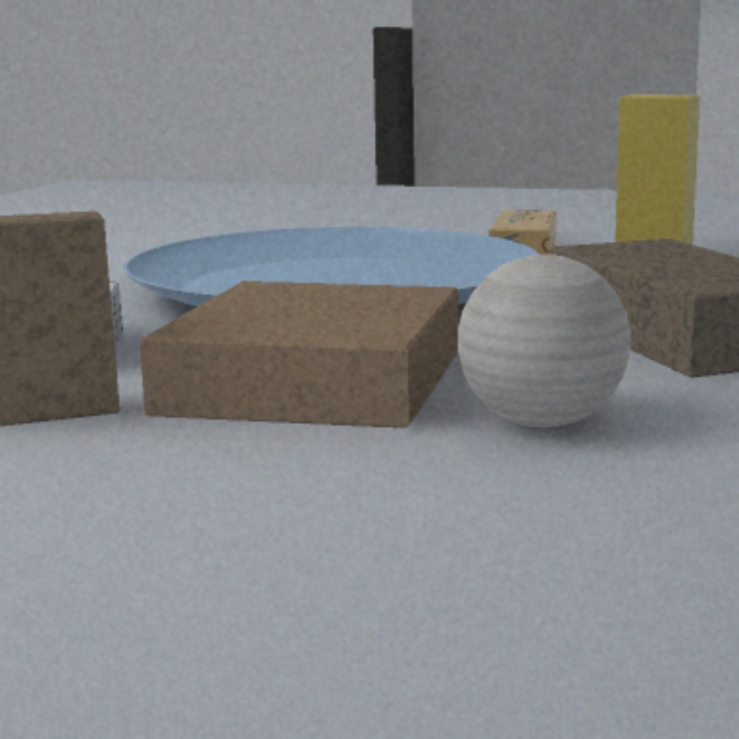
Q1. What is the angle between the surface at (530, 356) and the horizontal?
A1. 87 degrees.

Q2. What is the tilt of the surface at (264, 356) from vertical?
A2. 0 degrees.

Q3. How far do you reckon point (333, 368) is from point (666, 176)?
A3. 10 inches.

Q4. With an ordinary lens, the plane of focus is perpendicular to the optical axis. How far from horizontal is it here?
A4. 75 degrees.

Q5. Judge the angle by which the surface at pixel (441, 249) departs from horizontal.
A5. 27 degrees.

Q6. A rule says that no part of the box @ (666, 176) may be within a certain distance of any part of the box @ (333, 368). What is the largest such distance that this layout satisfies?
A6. 7 inches.

